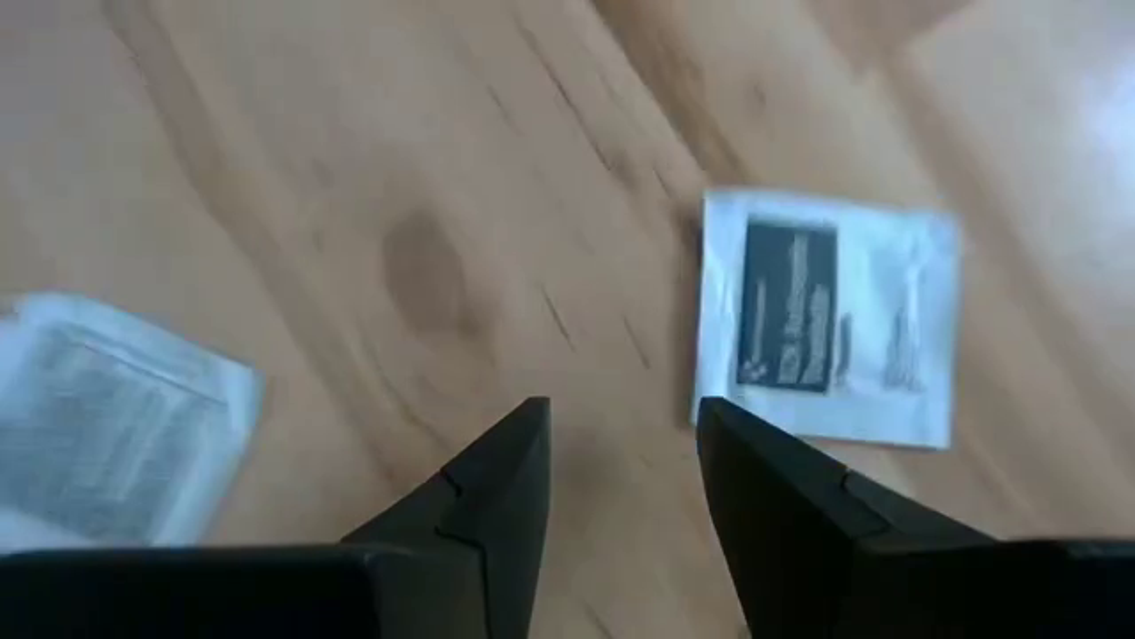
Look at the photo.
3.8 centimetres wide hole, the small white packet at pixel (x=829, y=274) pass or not no
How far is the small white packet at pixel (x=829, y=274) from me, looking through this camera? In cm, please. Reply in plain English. The small white packet at pixel (x=829, y=274) is at a depth of 13 centimetres.
